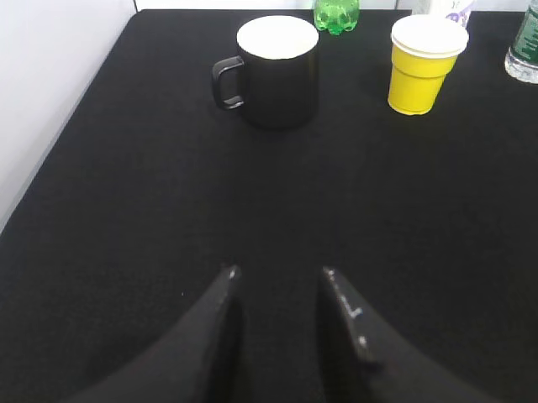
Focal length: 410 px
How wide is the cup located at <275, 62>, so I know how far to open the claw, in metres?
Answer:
0.102
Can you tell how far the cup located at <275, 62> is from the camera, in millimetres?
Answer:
376
